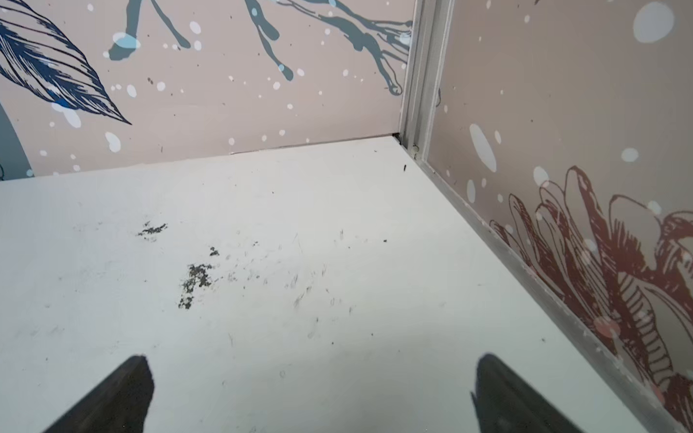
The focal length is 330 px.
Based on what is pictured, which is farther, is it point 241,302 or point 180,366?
point 241,302

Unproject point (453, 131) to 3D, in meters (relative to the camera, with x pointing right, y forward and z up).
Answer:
(0.146, 0.467, 0.113)

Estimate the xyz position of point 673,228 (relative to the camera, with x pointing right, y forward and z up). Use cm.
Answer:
(21.8, 24.8, -0.5)

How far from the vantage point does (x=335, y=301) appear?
28.4cm

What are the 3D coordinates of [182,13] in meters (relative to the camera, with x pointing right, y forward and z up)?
(-0.206, 0.371, 0.239)

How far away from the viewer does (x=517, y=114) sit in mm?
353

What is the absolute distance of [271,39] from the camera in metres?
0.419

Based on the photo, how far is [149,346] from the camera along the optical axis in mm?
242

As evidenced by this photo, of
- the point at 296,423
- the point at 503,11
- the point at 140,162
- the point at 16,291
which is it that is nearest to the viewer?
the point at 296,423

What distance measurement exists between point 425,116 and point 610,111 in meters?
0.275

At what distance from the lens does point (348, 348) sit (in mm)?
255

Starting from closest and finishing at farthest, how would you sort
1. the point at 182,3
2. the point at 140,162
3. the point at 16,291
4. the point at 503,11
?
1. the point at 16,291
2. the point at 503,11
3. the point at 182,3
4. the point at 140,162

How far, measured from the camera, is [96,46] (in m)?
0.362

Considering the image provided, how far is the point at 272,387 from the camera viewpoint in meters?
0.230

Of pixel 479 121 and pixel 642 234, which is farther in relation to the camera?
pixel 479 121

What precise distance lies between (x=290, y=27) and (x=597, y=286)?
1.400 ft

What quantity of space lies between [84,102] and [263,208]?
28.6 cm

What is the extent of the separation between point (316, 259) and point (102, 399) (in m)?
0.245

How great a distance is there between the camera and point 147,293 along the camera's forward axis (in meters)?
0.276

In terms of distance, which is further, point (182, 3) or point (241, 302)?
point (182, 3)

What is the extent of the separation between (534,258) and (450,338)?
0.167 m

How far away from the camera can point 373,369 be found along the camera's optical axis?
24.5cm

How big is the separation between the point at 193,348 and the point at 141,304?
66mm
